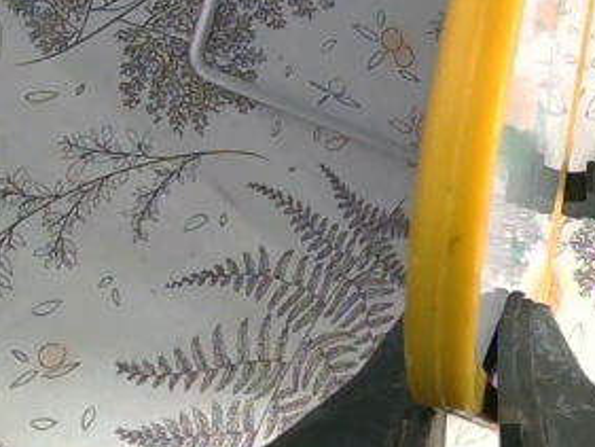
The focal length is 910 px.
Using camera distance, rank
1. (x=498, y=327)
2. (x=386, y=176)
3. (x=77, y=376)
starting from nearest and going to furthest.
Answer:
(x=498, y=327) < (x=77, y=376) < (x=386, y=176)

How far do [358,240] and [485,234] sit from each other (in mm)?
243

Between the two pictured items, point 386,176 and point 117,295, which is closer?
point 117,295

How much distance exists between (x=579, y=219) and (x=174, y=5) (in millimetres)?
189

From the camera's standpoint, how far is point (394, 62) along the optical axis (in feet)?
1.135

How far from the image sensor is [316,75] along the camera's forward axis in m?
0.331

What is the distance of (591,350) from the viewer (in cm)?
37.9

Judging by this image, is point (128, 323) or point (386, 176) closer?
point (128, 323)

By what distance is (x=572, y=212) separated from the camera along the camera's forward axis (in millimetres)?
352

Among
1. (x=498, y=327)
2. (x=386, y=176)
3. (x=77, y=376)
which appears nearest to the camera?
(x=498, y=327)

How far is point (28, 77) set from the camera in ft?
0.952

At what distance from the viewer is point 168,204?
30.5 cm

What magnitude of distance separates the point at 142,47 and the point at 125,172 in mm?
41

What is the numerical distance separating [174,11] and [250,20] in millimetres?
26

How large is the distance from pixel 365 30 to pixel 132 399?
0.502 ft

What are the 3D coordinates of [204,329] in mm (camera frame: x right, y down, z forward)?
(-28, 34, 307)

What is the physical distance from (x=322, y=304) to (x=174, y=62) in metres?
0.095

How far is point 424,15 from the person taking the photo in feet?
1.160

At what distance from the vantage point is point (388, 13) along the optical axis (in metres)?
0.346

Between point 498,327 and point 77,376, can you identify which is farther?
point 77,376

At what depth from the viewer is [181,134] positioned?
1.011 ft

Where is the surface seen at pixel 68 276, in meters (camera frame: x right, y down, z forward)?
(-0.066, 0.016, 0.290)

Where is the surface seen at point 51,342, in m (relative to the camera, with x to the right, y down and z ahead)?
(-0.069, 0.034, 0.287)
